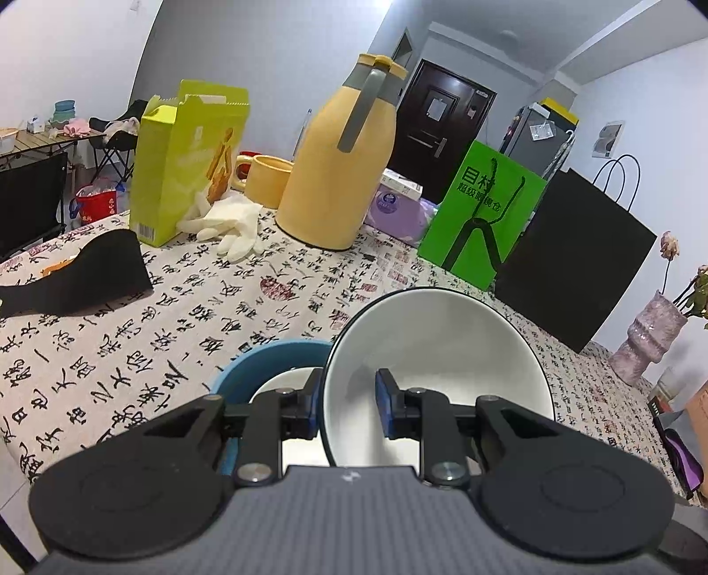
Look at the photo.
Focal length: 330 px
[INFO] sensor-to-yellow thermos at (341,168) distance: 45.4 cm
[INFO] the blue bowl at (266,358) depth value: 20.1 cm
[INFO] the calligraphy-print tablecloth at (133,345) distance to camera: 23.2 cm
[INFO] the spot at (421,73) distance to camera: 398.4 cm
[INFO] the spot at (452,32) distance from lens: 339.3 cm
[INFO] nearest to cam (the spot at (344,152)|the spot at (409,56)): The spot at (344,152)
